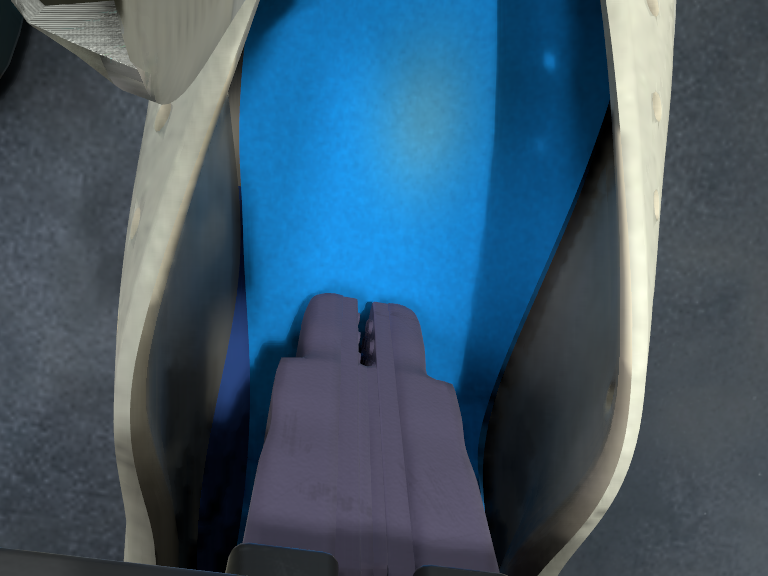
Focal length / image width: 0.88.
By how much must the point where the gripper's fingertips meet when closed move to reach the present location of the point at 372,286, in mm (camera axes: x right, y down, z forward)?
(4, -15, 1)

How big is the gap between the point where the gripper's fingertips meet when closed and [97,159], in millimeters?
78

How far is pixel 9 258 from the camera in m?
0.165

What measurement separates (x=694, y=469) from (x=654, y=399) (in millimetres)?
23

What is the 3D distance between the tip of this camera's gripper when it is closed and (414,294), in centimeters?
1.9

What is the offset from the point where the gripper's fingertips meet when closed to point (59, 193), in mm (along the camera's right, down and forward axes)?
(-72, -38, 11)

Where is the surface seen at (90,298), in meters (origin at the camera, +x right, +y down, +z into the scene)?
(-0.072, 0.003, 0.167)

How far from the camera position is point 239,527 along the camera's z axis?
0.162m

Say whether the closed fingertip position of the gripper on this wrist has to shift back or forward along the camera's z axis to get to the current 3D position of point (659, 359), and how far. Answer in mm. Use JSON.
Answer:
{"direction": "forward", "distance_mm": 28}

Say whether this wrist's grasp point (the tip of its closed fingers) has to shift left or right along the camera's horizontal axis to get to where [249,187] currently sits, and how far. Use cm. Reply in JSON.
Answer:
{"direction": "left", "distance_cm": 2.3}

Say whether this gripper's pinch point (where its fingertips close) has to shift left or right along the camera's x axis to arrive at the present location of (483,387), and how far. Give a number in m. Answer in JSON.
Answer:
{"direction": "right", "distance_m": 0.029}

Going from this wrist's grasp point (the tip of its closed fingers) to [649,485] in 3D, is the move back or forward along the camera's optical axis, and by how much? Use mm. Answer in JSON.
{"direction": "forward", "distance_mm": 31}

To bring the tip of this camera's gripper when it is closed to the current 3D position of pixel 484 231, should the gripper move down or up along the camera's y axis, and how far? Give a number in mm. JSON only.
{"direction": "up", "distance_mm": 27}

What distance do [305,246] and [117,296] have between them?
0.170ft

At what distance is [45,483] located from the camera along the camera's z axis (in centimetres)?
17.1

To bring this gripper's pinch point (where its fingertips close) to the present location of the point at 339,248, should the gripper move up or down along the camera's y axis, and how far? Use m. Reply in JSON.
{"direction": "up", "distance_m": 0.024}

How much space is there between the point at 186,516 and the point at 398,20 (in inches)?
4.66

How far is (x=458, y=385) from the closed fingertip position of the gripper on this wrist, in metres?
0.025

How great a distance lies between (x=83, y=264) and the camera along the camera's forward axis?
16.6 centimetres

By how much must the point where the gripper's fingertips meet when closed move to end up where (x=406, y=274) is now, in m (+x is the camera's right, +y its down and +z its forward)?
(0.012, -0.018, -0.001)
